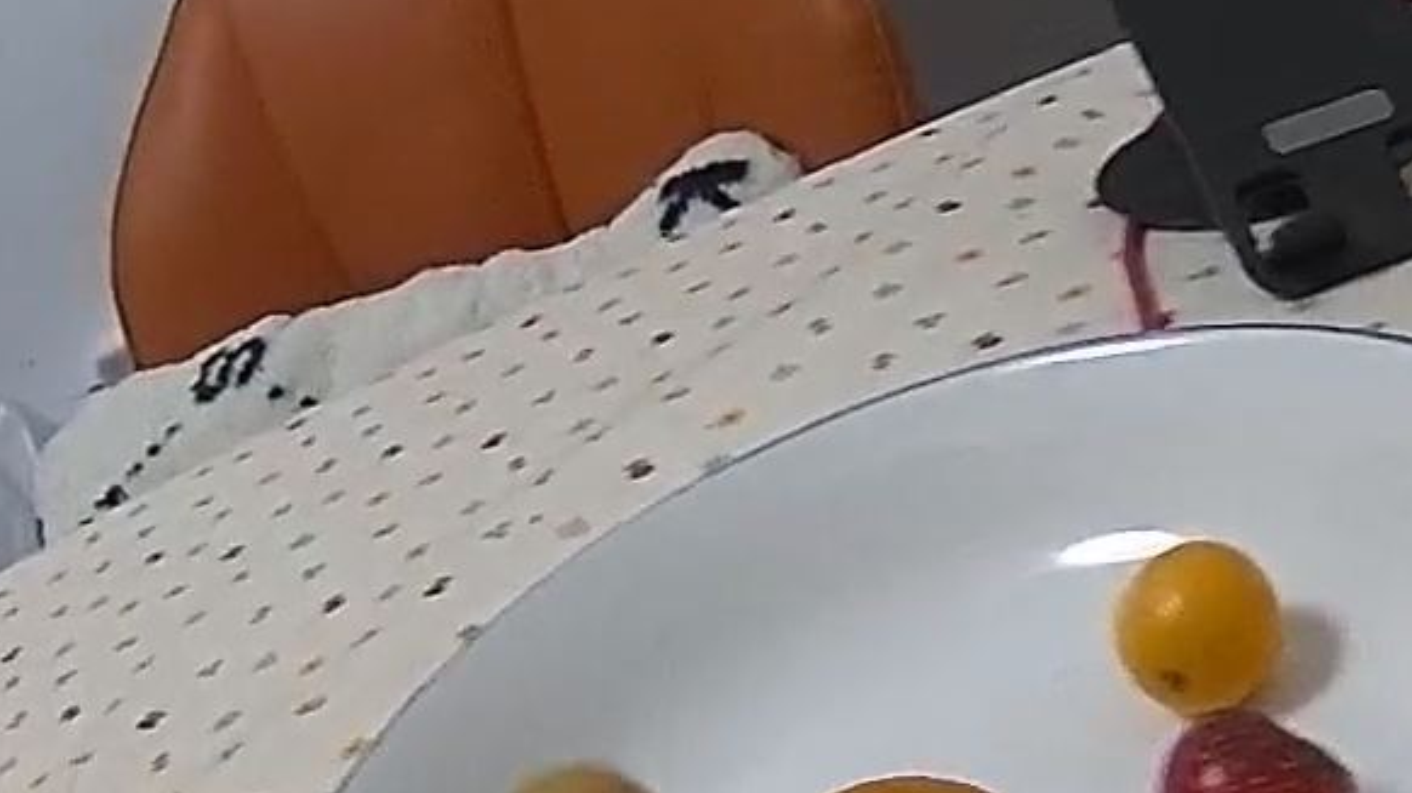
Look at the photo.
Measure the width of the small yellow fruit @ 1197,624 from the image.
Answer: 1.0 inches
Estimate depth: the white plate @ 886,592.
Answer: 12.2 inches
